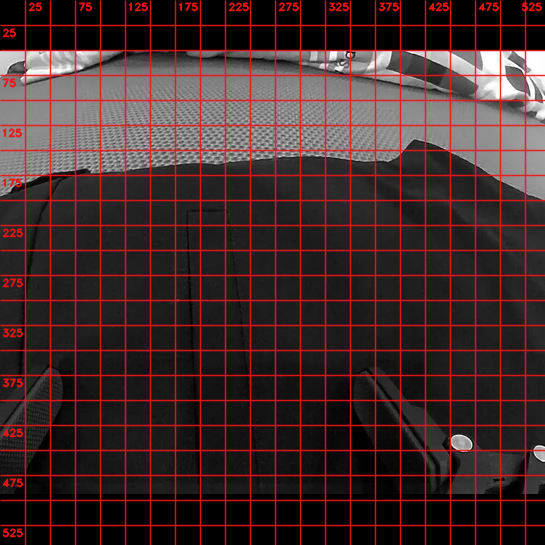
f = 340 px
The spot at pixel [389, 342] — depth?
13.0 cm
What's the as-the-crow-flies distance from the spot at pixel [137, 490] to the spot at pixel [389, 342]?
10.4 cm
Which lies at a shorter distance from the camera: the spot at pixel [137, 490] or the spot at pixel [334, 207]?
the spot at pixel [137, 490]
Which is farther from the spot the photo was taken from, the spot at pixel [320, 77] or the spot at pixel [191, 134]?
the spot at pixel [320, 77]
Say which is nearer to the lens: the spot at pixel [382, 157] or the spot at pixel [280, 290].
the spot at pixel [280, 290]
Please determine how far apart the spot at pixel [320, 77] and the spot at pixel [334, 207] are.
26.9 cm
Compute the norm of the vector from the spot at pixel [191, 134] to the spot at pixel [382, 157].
14.4 cm
